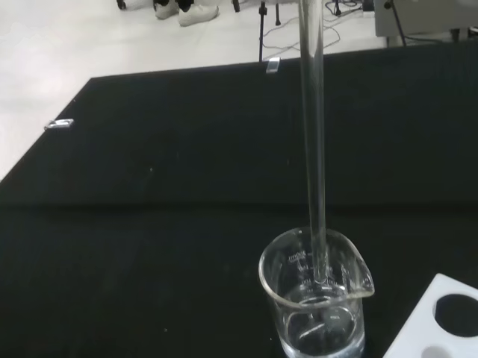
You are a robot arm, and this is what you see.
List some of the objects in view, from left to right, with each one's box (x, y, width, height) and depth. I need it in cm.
- white shoe: [179, 4, 40, 23]; 269.1 cm
- clear glass beaker: [259, 227, 115, 131]; 29.9 cm

